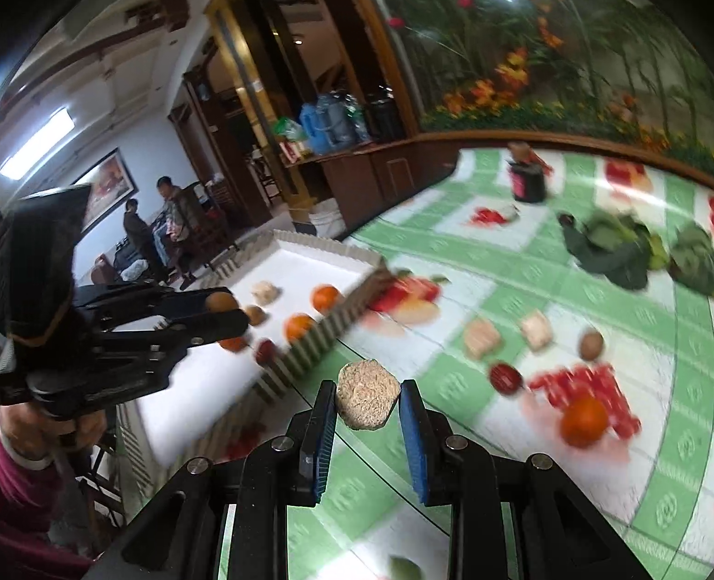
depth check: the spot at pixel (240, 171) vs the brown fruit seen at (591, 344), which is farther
The spot at pixel (240, 171)
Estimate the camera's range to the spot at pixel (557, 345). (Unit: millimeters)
Approximately 179 millimeters
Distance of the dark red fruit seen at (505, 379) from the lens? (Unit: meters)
Approximately 0.161 meters
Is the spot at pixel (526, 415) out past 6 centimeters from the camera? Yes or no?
Yes
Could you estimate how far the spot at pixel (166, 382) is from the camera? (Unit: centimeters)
Approximately 11.2 centimeters
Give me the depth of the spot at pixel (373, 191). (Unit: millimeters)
Approximately 1493 millimeters
